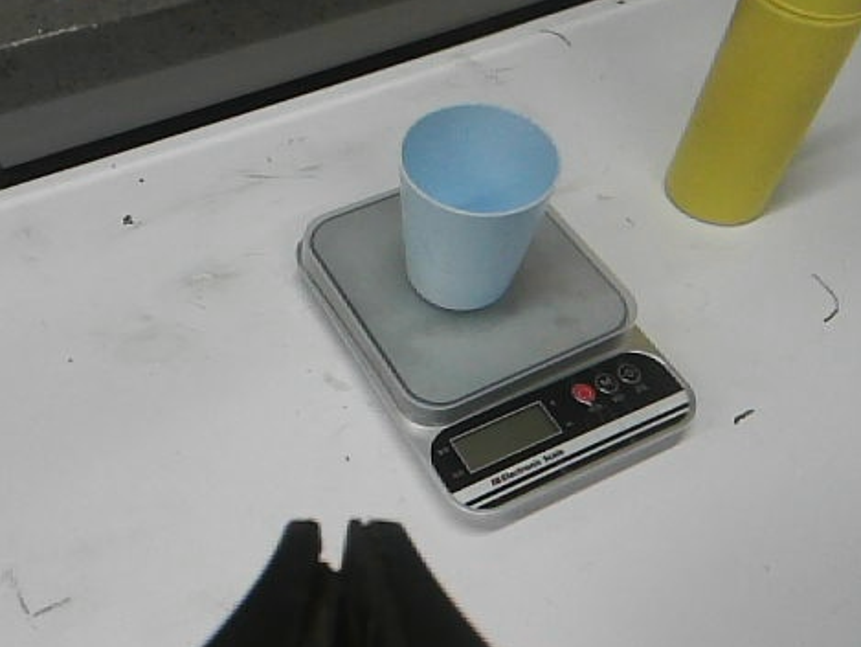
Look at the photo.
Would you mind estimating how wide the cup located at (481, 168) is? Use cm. 6.4 centimeters
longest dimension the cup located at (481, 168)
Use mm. 98 millimeters
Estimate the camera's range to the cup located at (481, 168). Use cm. 45.9 centimeters
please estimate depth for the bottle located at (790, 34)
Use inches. 18.0 inches
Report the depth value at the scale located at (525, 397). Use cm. 45.7 centimeters
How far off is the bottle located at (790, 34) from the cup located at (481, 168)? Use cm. 16.8 centimeters
